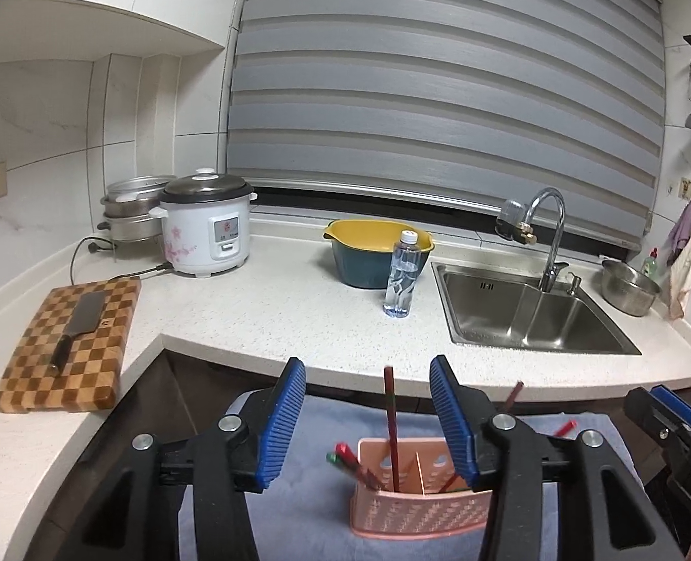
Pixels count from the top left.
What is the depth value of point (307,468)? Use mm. 374 millimeters
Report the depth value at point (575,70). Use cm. 67.0 centimeters
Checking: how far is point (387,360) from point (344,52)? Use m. 0.904 meters
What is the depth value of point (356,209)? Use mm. 1058 millimeters
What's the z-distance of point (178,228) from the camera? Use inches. 26.0 inches
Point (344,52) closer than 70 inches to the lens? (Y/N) Y
